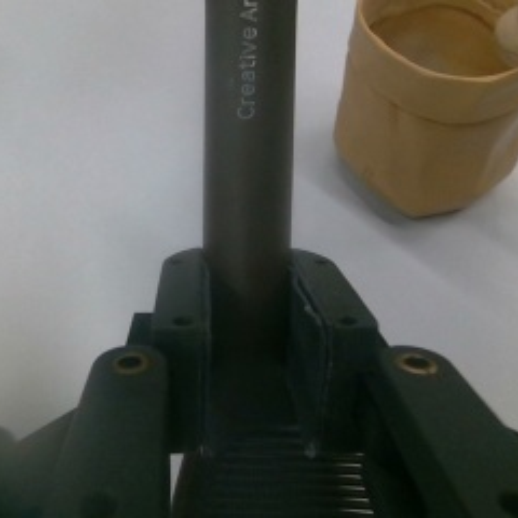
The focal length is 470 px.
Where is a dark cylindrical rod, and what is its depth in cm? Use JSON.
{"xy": [249, 24], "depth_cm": 7.7}
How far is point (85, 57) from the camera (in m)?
0.321
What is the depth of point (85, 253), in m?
0.240
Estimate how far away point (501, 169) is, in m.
0.204
